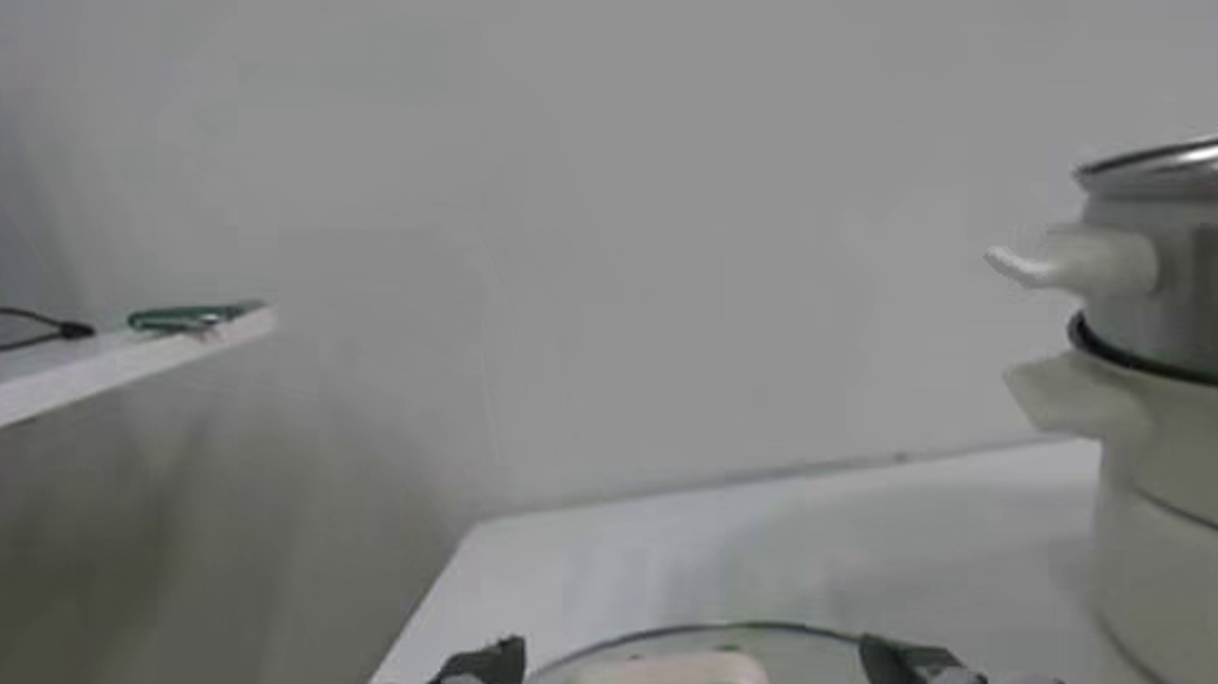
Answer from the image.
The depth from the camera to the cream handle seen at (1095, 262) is 0.320 metres.
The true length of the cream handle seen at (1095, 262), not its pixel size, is 0.069 metres.
